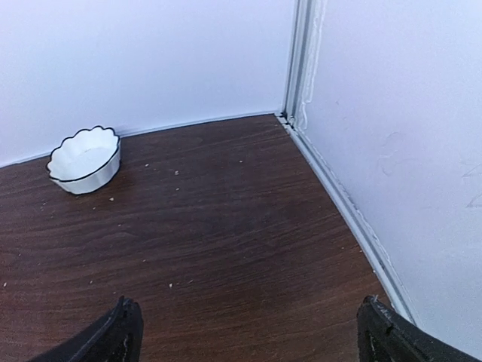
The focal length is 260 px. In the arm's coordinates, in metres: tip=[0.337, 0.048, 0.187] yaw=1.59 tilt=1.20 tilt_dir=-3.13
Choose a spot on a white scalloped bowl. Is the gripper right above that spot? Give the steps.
White scalloped bowl: pixel (84, 164)
Where the gripper would land: (244, 357)
Error right in the image ≈ -0.289 m
Error up in the image ≈ 0.276 m
Image right, in the arm's axes = (cos(yaw), sin(yaw)) = (cos(1.59), sin(1.59)) = (-0.019, 1.000)
Image up, in the arm's axes = (-sin(yaw), cos(yaw)) = (-1.000, -0.019)
Move = error right × image right + error up × image up = -0.289 × (-0.019, 1.000) + 0.276 × (-1.000, -0.019) = (-0.271, -0.294) m
Goal = tip + move = (0.337, 0.048) + (-0.271, -0.294) = (0.066, -0.246) m
Distance to move = √((-0.271)² + (-0.294)²) = 0.400 m
Lined up (within 0.02 m)? 0.400 ≥ 0.02, so no
